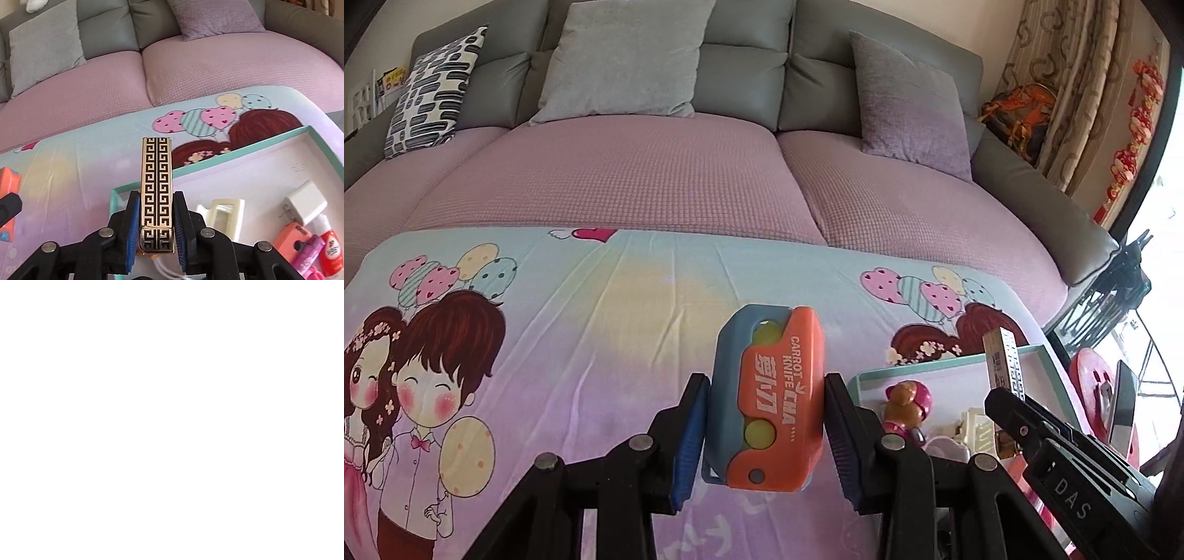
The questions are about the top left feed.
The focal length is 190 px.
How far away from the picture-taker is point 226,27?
66.9 centimetres

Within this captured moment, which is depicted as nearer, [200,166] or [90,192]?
[200,166]

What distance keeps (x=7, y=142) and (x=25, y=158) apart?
0.598ft

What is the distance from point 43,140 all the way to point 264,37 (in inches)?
33.08

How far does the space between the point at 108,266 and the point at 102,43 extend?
0.89m

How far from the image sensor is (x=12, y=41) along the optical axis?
588 mm

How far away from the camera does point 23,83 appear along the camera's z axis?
0.62 metres

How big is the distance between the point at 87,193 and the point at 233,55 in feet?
1.70

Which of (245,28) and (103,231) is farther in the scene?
(245,28)

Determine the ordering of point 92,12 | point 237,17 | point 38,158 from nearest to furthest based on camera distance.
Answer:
point 38,158 < point 237,17 < point 92,12

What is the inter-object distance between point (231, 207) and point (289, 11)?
1053 millimetres

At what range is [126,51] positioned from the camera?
2.631 ft

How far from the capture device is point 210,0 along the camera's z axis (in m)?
0.63

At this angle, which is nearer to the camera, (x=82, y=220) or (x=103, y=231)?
(x=103, y=231)

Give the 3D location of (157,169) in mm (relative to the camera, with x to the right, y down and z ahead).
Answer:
(-9, 19, 121)

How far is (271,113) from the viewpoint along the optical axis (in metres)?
0.30

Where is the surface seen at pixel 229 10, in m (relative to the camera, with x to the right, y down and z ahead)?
(0.258, -0.552, 0.645)

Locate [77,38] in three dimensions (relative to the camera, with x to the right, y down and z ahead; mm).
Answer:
(-398, -448, 669)

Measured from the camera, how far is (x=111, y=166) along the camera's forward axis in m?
0.27

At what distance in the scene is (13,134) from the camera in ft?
1.36

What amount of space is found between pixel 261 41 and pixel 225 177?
62.9cm

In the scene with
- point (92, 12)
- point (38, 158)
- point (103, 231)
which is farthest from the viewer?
point (92, 12)

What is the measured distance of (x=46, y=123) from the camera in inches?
16.29
